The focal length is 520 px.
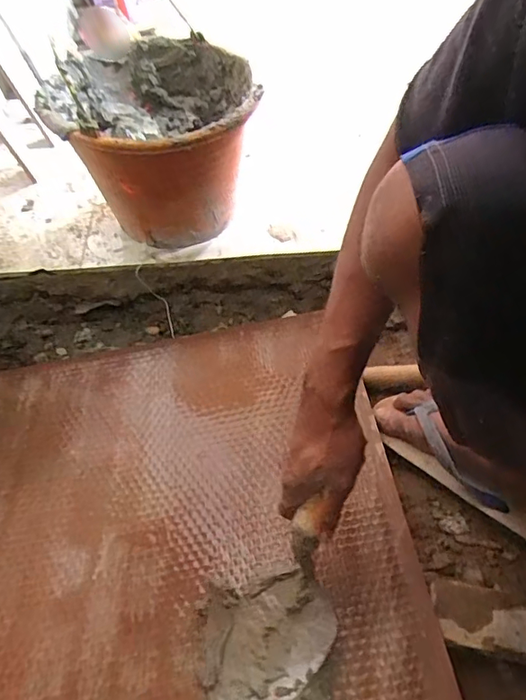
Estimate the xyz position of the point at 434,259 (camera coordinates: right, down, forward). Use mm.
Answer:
(94, -50, 280)

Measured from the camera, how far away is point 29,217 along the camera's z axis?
83.1 cm

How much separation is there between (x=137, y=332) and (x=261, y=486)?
0.353m

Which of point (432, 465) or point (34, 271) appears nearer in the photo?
point (432, 465)

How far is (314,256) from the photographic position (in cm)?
76.5

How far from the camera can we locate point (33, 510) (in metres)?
0.642

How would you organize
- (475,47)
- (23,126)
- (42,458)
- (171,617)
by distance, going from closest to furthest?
(475,47) → (171,617) → (42,458) → (23,126)

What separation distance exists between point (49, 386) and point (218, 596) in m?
0.403

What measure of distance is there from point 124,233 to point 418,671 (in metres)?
0.663

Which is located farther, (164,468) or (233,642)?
(164,468)

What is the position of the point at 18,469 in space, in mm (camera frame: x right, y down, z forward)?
(-311, 152, 683)

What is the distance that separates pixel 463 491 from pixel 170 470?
35.4 centimetres

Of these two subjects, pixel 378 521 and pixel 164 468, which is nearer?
pixel 378 521

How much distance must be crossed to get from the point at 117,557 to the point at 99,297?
38.8cm

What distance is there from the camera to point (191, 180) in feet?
2.181

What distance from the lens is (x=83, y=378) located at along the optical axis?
2.487ft

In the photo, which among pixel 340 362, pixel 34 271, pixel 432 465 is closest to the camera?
pixel 340 362

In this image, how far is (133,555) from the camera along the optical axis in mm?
585

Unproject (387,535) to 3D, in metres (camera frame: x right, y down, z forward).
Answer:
(0.134, 0.198, 0.552)

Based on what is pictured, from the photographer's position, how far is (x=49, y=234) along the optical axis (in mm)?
805

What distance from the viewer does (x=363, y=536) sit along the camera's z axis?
55.5 centimetres

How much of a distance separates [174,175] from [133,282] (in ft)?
0.641

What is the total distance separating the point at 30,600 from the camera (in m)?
0.572
